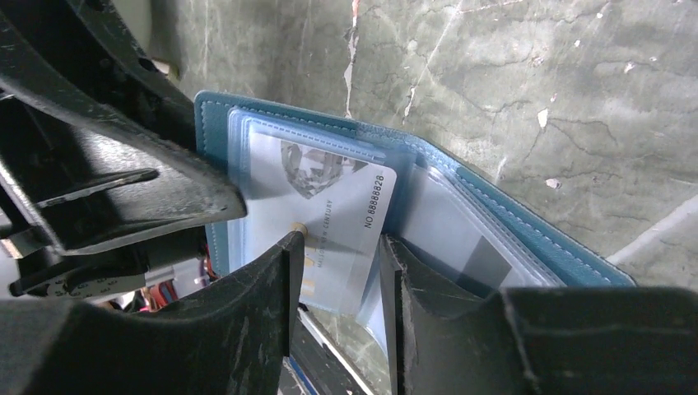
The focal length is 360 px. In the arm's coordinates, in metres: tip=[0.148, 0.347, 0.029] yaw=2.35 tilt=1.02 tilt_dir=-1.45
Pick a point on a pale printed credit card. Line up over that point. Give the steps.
Pale printed credit card: pixel (318, 193)
Going straight down, the gripper lands at: (341, 240)
Offset right in the picture ≈ -0.001 m
Offset up in the picture ≈ 0.022 m
Picture right, in the arm's axes = (cos(yaw), sin(yaw)) = (cos(2.35), sin(2.35)) = (-0.703, 0.711)
Picture up, in the arm's axes = (-sin(yaw), cos(yaw)) = (-0.711, -0.703)
Move = offset right · picture right + offset up · picture up = -0.001 · (-0.703, 0.711) + 0.022 · (-0.711, -0.703) = (-0.015, -0.016) m
Goal = tip + move = (0.148, 0.347) + (-0.015, -0.016) = (0.133, 0.331) m
Length of the move = √((-0.015)² + (-0.016)²) = 0.022 m
Lined up already (within 0.02 m)? 0.022 ≥ 0.02, so no
